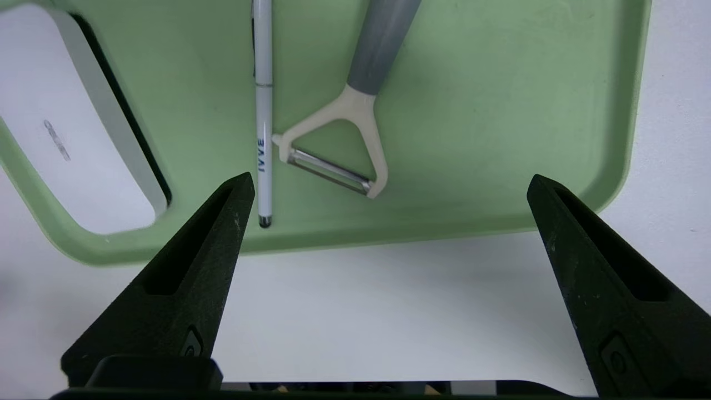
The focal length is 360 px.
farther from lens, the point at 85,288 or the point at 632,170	The point at 85,288
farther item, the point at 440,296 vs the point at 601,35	The point at 440,296
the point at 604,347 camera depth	79 millimeters
